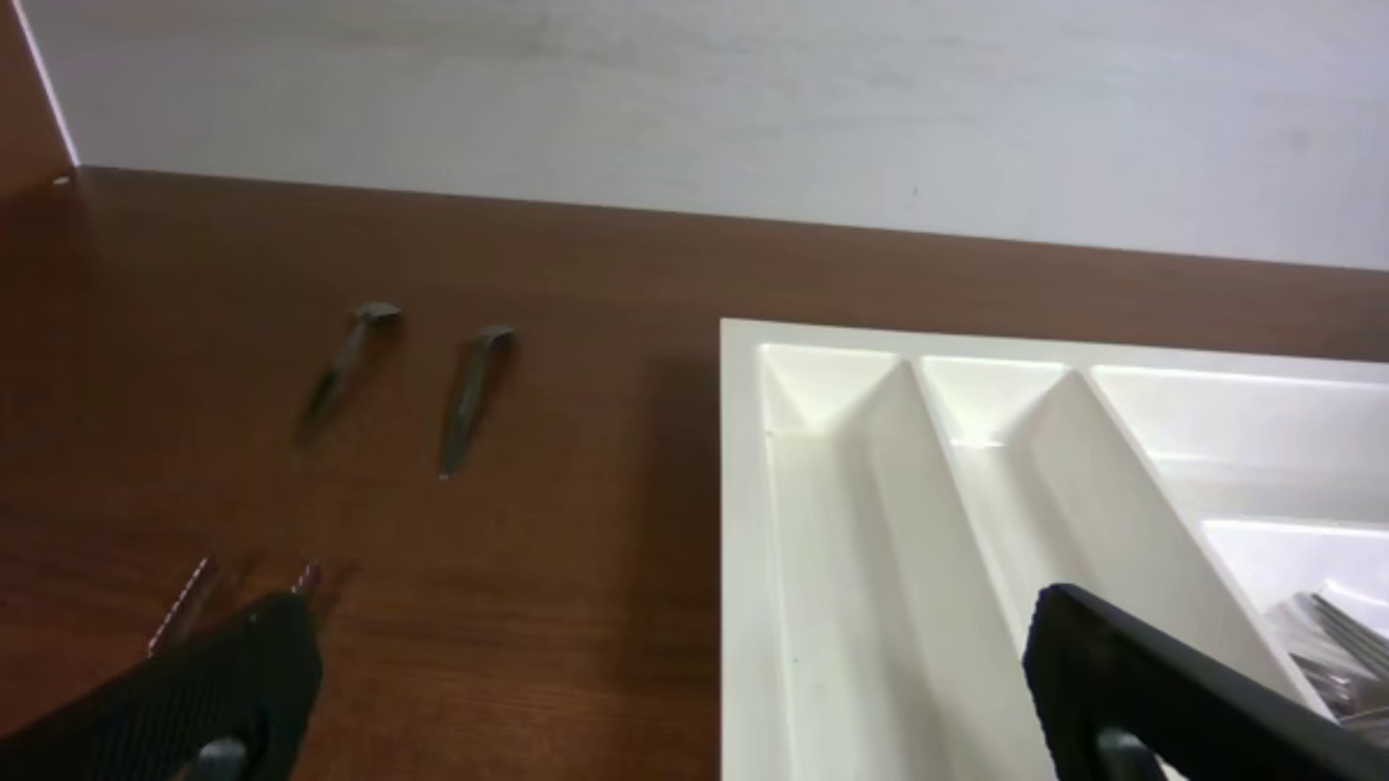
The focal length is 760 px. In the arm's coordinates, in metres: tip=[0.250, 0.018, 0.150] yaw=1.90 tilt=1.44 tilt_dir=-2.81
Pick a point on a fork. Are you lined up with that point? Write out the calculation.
Fork: pixel (1385, 656)
Going straight down, the gripper lands: below the picture
Gap right in the picture ~ 0.277 m
Gap up in the picture ~ 0.117 m
Picture right, in the arm's axes = (cos(yaw), sin(yaw)) = (cos(1.90), sin(1.90)) = (-0.323, 0.946)
Picture up, in the arm's axes = (-sin(yaw), cos(yaw)) = (-0.946, -0.323)
Move = gap right * picture right + gap up * picture up = 0.277 * (-0.323, 0.946) + 0.117 * (-0.946, -0.323) = (-0.200, 0.224) m
New position = tip + move = (0.250, 0.018) + (-0.200, 0.224) = (0.050, 0.242) m
Length of the move = sqrt((-0.200)**2 + 0.224**2) = 0.300 m
Lined up (within 0.02 m)? 0.300 >= 0.02, so no
